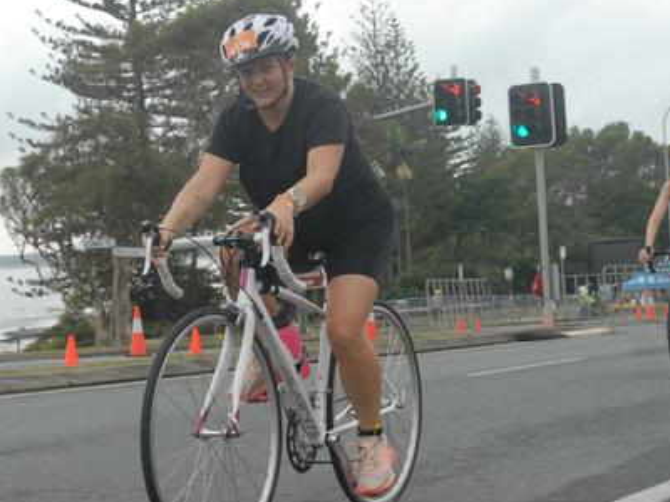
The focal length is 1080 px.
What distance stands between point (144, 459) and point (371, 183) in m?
1.53

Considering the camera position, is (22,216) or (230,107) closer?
(230,107)

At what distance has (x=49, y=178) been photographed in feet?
123

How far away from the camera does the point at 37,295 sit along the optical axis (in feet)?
157

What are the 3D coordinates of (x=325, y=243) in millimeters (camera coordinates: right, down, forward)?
(-36, -30, 4251)

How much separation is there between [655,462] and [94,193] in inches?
1203

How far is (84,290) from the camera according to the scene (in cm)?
4270

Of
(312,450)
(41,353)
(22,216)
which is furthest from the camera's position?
(22,216)

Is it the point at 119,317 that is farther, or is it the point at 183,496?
the point at 119,317

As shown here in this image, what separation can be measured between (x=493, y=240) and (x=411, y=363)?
6636 cm

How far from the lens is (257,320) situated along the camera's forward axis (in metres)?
3.80

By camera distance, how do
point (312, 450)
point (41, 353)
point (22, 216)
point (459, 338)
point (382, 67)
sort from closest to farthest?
point (312, 450), point (459, 338), point (41, 353), point (22, 216), point (382, 67)

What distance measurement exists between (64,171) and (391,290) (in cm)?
2369

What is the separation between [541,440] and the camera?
6.12m

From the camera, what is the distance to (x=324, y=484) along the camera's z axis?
4953 millimetres

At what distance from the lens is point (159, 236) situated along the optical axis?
12.2ft

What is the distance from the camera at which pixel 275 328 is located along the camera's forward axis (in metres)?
3.97

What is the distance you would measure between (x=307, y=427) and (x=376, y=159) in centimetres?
4933

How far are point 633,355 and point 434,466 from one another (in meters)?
7.59

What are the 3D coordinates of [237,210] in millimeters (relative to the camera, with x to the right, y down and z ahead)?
(-4053, -1696, 44796)

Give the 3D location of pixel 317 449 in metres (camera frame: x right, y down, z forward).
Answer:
(-0.07, 0.75, 4.08)

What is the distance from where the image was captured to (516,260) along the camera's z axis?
69.0 metres

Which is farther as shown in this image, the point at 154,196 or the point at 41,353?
the point at 154,196
